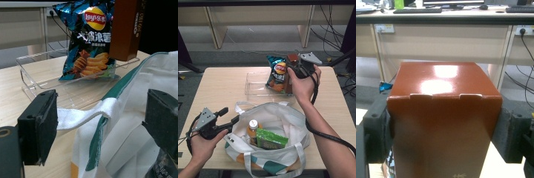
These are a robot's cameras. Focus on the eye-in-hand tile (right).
Looking at the spot at pixel <450, 55> and the spot at pixel <402, 151>, what sits nearer the lens is the spot at pixel <402, 151>.
Measured in 3D, the distance from the spot at pixel <441, 104> to the brown carton at pixel <441, 118> is 9 mm.
Relative to the camera, the brown carton at pixel <441, 118> sits at a depth of 80 mm.
The spot at pixel <435, 107> and the spot at pixel <402, 151> are 34 mm apart.
The direct distance between the spot at pixel <454, 113> and the spot at pixel <477, 161> works out to 37 mm.
